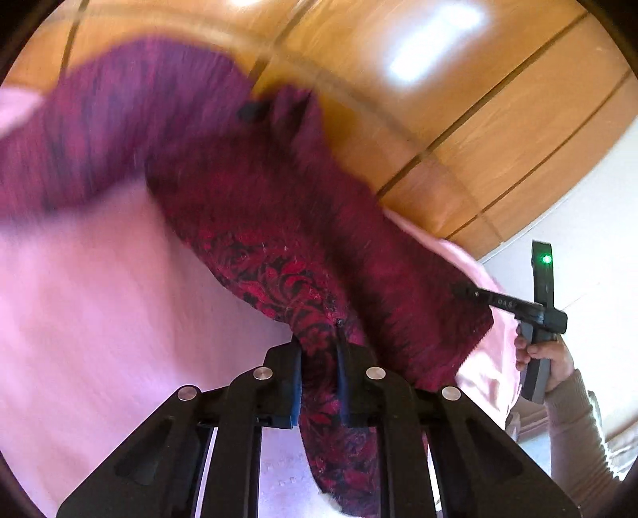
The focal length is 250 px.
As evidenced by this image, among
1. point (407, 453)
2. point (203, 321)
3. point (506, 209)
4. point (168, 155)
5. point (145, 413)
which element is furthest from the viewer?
point (506, 209)

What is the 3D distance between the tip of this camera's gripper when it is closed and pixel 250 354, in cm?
8.0

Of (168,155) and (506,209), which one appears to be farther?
(506,209)

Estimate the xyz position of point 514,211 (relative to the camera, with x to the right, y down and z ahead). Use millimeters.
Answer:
(677, -182, 636)

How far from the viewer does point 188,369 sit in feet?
0.464

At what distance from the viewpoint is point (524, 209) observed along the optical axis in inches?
24.78

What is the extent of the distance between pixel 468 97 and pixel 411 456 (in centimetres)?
54.4

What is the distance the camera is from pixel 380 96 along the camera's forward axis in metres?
0.348

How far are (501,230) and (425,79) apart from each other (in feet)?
2.231

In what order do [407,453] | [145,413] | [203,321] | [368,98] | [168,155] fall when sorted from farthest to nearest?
[368,98]
[168,155]
[203,321]
[145,413]
[407,453]

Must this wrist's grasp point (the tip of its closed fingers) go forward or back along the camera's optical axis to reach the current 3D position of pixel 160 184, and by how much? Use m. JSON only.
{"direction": "forward", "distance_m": 0.076}

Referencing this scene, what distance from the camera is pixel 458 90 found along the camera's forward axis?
322 millimetres

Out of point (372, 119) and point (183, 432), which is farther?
point (372, 119)

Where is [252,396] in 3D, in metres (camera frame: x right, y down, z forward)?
(-0.020, 0.039, 0.063)

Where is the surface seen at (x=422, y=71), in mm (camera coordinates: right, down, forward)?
(181, -334, 301)

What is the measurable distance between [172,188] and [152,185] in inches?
1.20

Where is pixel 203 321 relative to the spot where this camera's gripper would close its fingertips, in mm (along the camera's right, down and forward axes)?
(-87, 9, 37)

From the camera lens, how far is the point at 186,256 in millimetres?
186

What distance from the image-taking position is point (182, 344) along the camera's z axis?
0.485ft

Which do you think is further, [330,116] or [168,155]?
[330,116]

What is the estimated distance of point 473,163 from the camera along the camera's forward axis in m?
0.473

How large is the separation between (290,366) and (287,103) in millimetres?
355

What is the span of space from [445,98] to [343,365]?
49.4cm

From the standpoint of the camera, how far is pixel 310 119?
30.6 centimetres

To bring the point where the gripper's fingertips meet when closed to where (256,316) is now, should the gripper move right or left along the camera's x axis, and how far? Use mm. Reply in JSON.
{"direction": "left", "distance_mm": 52}

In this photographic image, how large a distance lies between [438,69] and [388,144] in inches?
7.45

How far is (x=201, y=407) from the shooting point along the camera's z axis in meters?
0.061
